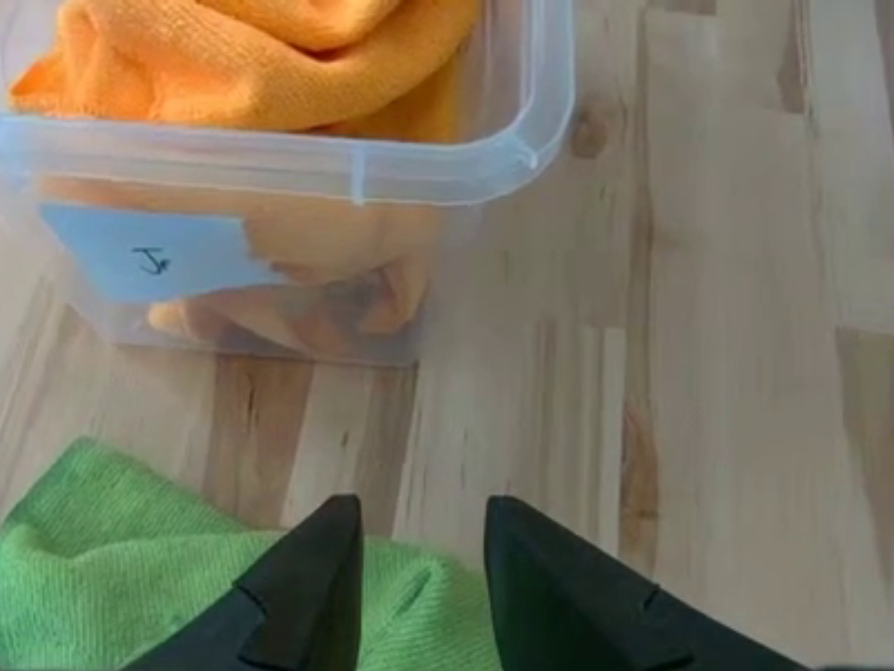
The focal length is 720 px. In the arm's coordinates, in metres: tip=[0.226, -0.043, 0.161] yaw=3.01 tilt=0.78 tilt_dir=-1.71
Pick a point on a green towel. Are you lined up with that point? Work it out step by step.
Green towel: pixel (130, 591)
Where the gripper would land if lowered straight down: (396, 638)
Error right in the image ≈ -0.087 m
Error up in the image ≈ 0.015 m
Image right, in the arm's axes = (cos(yaw), sin(yaw)) = (cos(3.01), sin(3.01)) = (-0.991, 0.131)
Image up, in the arm's axes = (-sin(yaw), cos(yaw)) = (-0.131, -0.991)
Move = error right * image right + error up * image up = -0.087 * (-0.991, 0.131) + 0.015 * (-0.131, -0.991) = (0.084, -0.026) m
New position = tip + move = (0.226, -0.043) + (0.084, -0.026) = (0.310, -0.069) m
Distance to move = sqrt(0.084^2 + (-0.026)^2) = 0.088 m
Lined up (within 0.02 m)? 0.088 >= 0.02, so no
